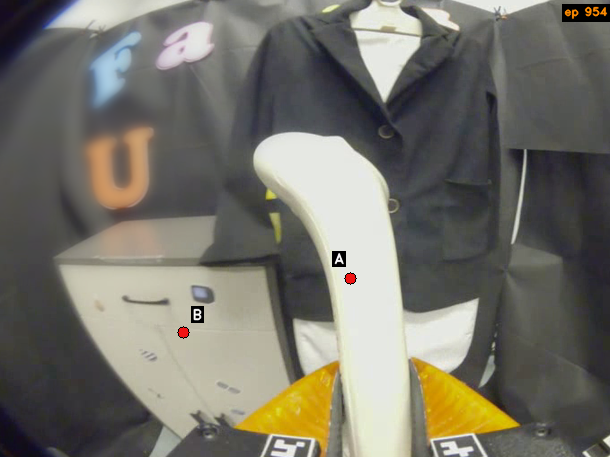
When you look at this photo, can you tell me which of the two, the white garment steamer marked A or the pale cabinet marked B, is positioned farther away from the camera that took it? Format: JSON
{"estimate": "pale cabinet"}
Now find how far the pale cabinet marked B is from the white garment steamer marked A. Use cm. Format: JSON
{"estimate_cm": 45.8}
